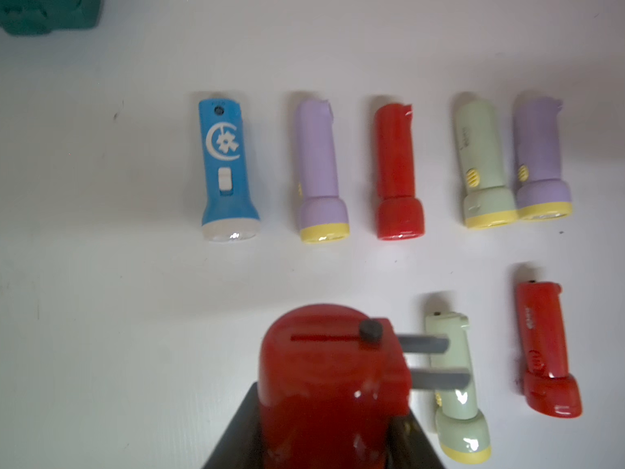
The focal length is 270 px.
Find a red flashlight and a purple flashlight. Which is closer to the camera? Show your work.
Red flashlight: pixel (400, 211), depth ≈ 24.6 cm
Purple flashlight: pixel (543, 193), depth ≈ 27.3 cm
Compare the depths: 24.6 < 27.3
Closer: red flashlight
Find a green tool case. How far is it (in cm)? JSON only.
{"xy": [26, 17], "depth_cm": 21.9}
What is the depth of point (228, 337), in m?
0.252
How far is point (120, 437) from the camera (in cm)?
23.4
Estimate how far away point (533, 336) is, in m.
0.279
